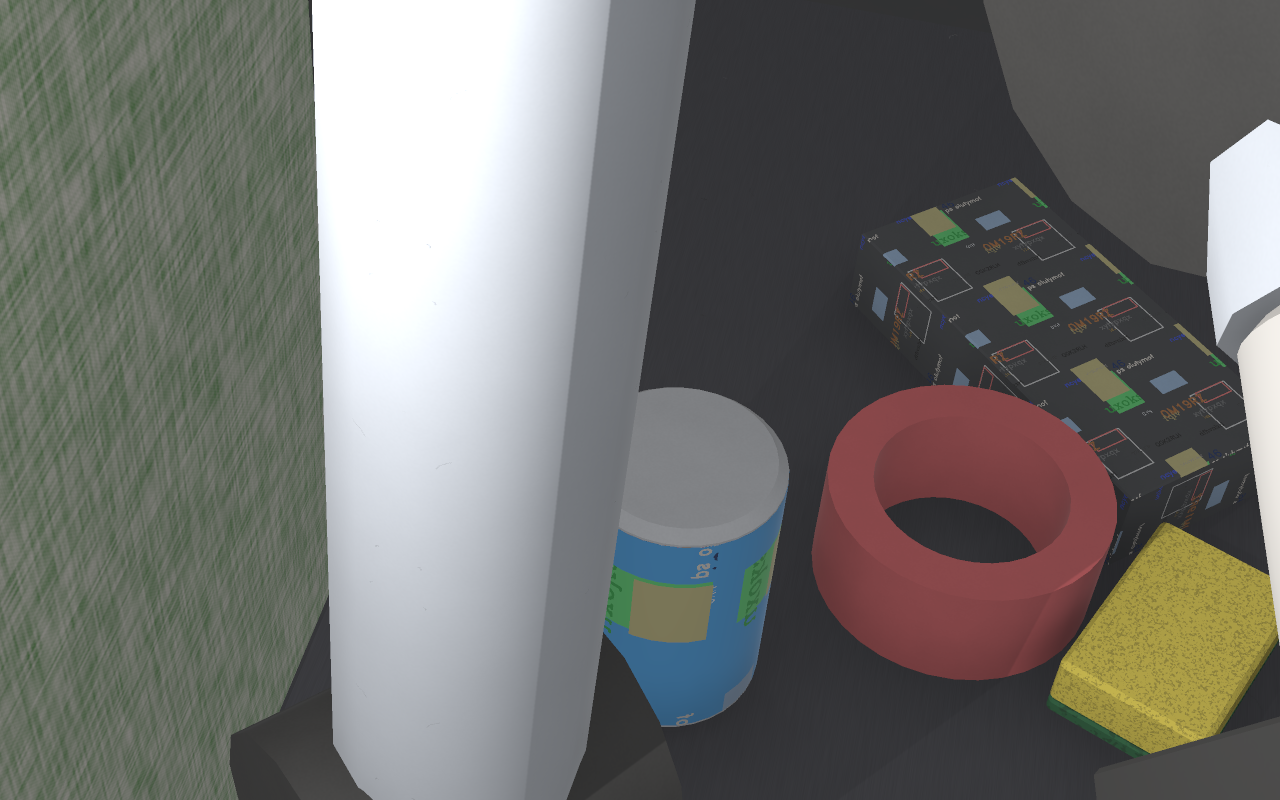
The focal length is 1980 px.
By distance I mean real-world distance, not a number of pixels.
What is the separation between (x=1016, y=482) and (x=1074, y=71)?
1.512ft

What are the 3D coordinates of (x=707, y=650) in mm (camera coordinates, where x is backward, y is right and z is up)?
(-697, 24, -88)

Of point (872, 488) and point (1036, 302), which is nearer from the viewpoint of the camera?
point (872, 488)

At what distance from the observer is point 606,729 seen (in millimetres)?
558

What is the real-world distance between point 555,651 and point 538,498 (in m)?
0.065

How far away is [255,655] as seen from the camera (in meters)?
1.324

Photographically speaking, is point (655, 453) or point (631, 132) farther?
point (655, 453)

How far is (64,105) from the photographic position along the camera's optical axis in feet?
2.787

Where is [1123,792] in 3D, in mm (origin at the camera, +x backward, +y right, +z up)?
(-308, 75, -61)

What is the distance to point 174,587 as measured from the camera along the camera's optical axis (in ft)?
3.694

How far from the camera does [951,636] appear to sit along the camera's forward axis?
2.421 ft

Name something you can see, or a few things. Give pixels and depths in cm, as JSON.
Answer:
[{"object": "sponge", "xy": [1169, 647], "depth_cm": 73.7}]

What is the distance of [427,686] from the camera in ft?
1.571

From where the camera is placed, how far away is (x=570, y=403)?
409 mm

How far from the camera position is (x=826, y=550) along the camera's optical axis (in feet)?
2.511

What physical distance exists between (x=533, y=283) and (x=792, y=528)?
1.442 feet

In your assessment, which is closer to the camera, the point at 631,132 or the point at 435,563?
the point at 631,132

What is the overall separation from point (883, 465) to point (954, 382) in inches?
3.27
